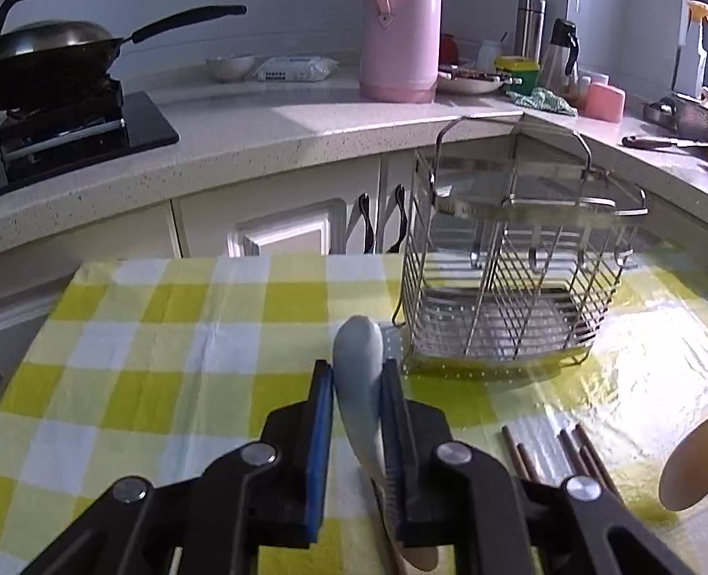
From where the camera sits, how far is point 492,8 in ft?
2.76

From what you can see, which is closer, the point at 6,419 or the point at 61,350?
the point at 6,419

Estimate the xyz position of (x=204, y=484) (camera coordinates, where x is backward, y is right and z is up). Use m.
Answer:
(-0.070, -0.028, -0.038)

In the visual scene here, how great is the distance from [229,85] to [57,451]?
0.78 meters

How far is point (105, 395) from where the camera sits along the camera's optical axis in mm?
277

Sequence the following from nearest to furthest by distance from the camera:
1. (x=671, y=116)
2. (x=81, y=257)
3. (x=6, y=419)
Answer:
(x=6, y=419) → (x=81, y=257) → (x=671, y=116)

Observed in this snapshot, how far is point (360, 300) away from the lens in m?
0.38

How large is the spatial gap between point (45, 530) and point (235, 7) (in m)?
0.64

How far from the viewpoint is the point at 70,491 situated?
0.21 metres

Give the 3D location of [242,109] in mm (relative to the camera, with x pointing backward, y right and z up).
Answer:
(-589, -172, 271)

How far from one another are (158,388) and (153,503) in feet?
0.82

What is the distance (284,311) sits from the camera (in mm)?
366

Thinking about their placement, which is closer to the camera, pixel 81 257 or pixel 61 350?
pixel 61 350

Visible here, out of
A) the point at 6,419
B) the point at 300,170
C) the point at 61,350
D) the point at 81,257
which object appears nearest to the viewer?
the point at 6,419

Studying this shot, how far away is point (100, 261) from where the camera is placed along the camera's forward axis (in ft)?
1.40

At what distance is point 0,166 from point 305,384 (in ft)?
1.77

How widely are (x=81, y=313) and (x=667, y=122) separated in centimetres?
117.1

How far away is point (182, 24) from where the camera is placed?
19.55 inches

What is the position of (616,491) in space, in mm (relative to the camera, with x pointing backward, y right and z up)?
(-216, 172, -136)

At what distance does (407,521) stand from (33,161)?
23.77 inches

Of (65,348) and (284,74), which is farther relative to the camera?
(284,74)

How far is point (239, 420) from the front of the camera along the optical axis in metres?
0.27

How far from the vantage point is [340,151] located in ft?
1.66
